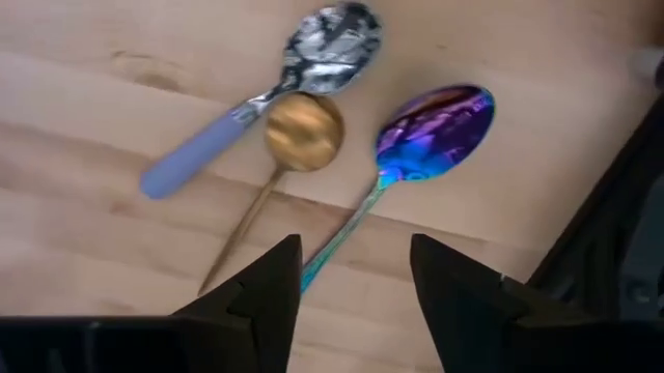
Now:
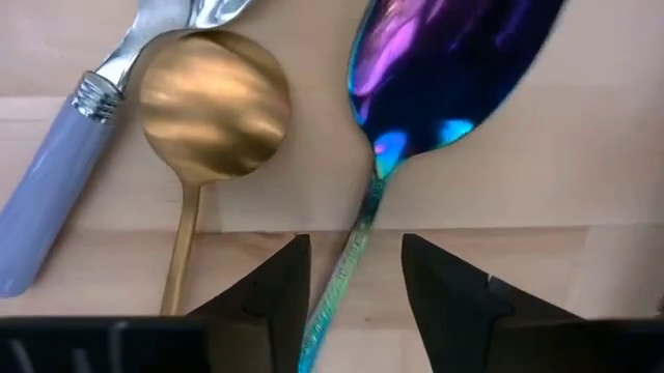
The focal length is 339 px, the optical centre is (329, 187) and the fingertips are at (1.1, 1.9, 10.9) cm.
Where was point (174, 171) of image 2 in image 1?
[273, 158]
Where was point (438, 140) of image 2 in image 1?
[415, 177]
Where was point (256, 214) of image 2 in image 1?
[306, 190]
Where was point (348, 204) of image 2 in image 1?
[357, 196]
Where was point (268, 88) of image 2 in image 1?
[335, 128]
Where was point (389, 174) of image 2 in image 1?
[386, 188]
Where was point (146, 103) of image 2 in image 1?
[273, 123]
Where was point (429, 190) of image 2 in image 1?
[402, 200]
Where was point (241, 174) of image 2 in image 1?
[310, 170]
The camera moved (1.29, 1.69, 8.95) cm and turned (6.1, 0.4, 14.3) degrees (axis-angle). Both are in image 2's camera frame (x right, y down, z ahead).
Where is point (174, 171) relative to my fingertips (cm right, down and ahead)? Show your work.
Match in image 1: (273, 158)
Lens distortion: small
With the camera's turn undone = (273, 158) rotated by (-6.1, -0.4, -14.3) degrees = (270, 209)
Disparity in x = 270 - 174 = 96 px
Pixels from centre = 270 - 329 = -59 px
Depth = (focal length × move right - pixels from centre × move ahead) / disparity = (339 × 1.29 - (-59) × 8.95) / 96 = (437.31 - (-528.05)) / 96 = 965.36 / 96 = 10.1 cm
Right of the camera = (x - centre x) × depth / focal length = (174 - 329) × 10.1 / 339 = -4.6 cm
Down from the camera = (y - centre y) × depth / focal length = (171 - 187) × 10.1 / 339 = -0.5 cm
From the fingertips = (right, down, depth) - fingertips = (-4.6, -0.5, 10.1) - (1.1, 1.9, 10.9) = (-5.7, -2.4, -0.8) cm
Between the fingers? no
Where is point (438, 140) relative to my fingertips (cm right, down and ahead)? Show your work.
Match in image 1: (415, 177)
Lens distortion: small
With the camera's turn undone = (415, 177) rotated by (-6.1, -0.4, -14.3) degrees = (412, 192)
Disparity in y = 192 - 140 = 52 px
Pixels from centre = 192 - 187 = 5 px
Depth = (focal length × move down - pixels from centre × move ahead) / disparity = (339 × 1.69 - 5 × 8.95) / 52 = (572.91 - 44.75) / 52 = 528.16 / 52 = 10.2 cm
Right of the camera = (x - centre x) × depth / focal length = (438 - 329) × 10.2 / 339 = 3.3 cm
Down from the camera = (y - centre y) × depth / focal length = (140 - 187) × 10.2 / 339 = -1.4 cm
From the fingertips = (right, down, depth) - fingertips = (3.3, -1.4, 10.2) - (1.1, 1.9, 10.9) = (2.2, -3.3, -0.7) cm
Between the fingers? no
